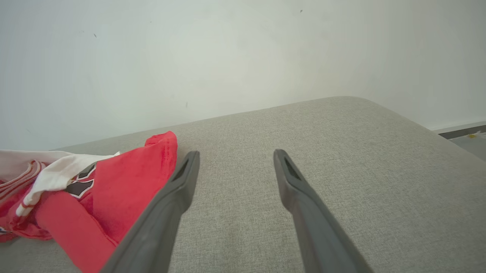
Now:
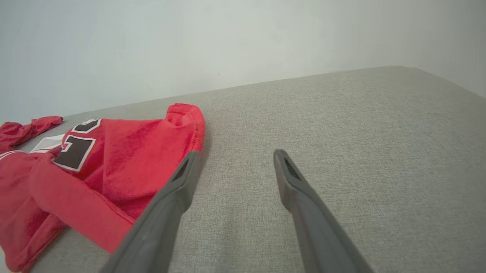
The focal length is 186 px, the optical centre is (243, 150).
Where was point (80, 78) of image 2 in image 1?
[41, 115]
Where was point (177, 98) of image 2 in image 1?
[142, 133]
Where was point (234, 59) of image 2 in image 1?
[200, 93]
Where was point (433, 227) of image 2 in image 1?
[364, 256]
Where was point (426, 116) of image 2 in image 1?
[362, 146]
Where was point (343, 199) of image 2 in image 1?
[288, 235]
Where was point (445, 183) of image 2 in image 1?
[375, 212]
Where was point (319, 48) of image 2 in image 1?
[277, 82]
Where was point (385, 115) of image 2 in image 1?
[328, 147]
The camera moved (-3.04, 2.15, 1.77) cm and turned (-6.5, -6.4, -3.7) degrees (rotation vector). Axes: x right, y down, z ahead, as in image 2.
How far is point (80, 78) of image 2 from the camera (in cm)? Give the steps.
In image 1: (41, 115)
Lens distortion: too large to triangulate
Estimated depth ≈ 62.5 cm
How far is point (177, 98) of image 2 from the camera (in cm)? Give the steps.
In image 1: (142, 133)
Lens distortion: small
Without the rotation = (142, 133) rotated by (6.5, 6.4, 3.7) degrees = (168, 107)
Disparity in x = 168 − 177 = -9 px, too small to triangulate
Estimated depth ≈ 44.1 cm
